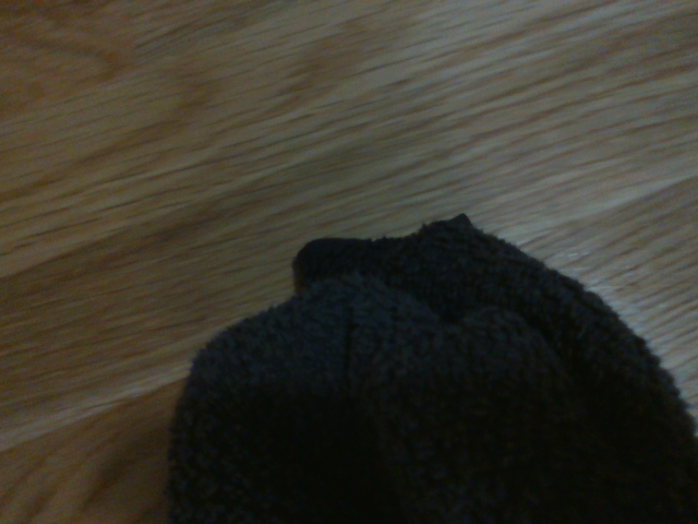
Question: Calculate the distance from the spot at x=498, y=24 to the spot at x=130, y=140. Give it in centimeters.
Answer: 11.8 centimeters

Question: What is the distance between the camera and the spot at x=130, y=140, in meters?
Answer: 0.203 meters

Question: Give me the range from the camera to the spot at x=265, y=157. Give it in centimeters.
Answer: 20.0 centimeters

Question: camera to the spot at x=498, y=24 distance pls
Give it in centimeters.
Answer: 20.4 centimeters

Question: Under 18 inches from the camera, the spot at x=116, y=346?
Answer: yes

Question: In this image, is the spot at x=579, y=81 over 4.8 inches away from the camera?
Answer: yes

